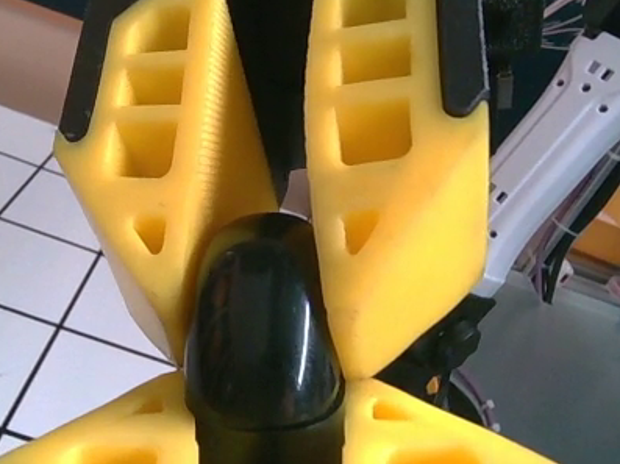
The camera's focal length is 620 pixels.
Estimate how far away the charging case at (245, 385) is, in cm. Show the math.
Physical size ~ 2.0 cm
Edges: (185, 385), (344, 385)
Size in the image = 344 - 185 = 159 px
Depth = focal length * physical size / size in the image = 620 * 2.0 / 159 = 7.8 cm
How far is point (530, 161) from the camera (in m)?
0.424
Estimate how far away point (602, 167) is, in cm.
69.5
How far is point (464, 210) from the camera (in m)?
0.085
